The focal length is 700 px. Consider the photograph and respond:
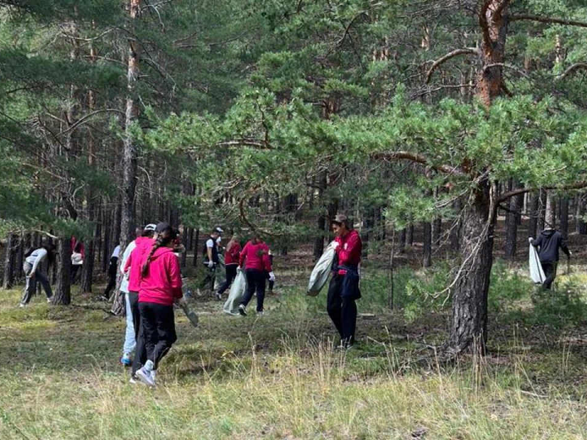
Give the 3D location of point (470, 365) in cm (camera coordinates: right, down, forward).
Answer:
(174, 144, 697)

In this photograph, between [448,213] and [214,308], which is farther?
[214,308]

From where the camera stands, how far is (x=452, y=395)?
5348 millimetres

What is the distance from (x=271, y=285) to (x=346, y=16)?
10125 mm

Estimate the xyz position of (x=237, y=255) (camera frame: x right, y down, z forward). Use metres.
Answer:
(-1.21, 0.76, 15.00)

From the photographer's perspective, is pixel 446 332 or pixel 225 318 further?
pixel 225 318

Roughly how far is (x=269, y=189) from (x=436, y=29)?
444cm

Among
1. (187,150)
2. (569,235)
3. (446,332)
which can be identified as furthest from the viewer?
(569,235)

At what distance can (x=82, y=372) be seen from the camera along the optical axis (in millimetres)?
7987

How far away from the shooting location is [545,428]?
180 inches

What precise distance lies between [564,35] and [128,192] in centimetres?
897

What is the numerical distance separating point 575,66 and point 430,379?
3907 mm

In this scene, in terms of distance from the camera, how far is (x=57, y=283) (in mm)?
15715

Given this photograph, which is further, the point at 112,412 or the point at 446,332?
the point at 446,332

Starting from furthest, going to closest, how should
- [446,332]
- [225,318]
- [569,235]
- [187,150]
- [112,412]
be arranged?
1. [569,235]
2. [225,318]
3. [446,332]
4. [187,150]
5. [112,412]

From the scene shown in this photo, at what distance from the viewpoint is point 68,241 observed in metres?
14.9

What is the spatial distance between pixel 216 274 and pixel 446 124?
39.1 ft

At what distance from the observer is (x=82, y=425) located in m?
5.42

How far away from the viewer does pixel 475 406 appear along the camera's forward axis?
5111mm

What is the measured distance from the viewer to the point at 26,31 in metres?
12.3

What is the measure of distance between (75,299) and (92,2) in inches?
413

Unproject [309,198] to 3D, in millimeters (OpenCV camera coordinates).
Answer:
(261, -367, 11815)

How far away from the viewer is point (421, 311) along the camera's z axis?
22.4ft
